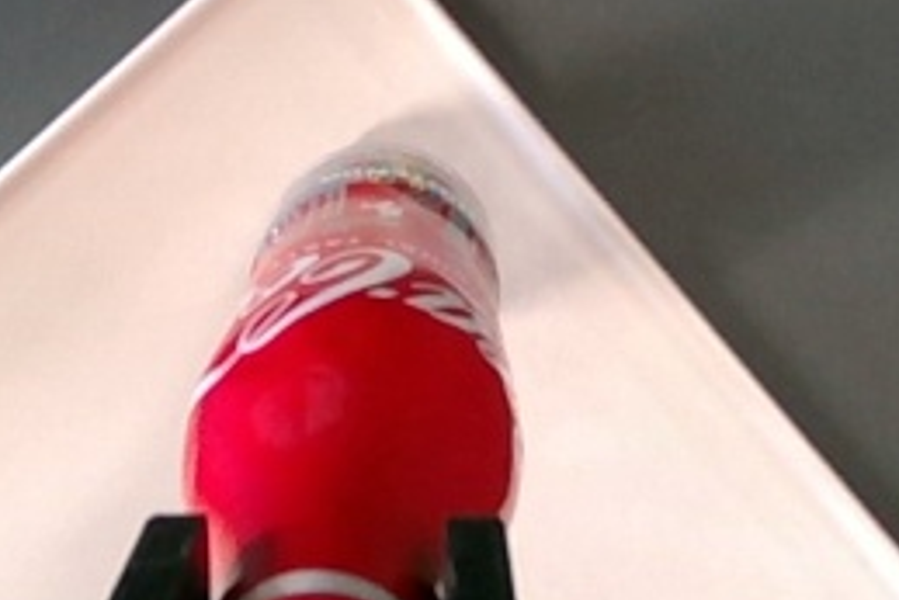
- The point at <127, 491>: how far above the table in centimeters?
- 0.0 centimeters
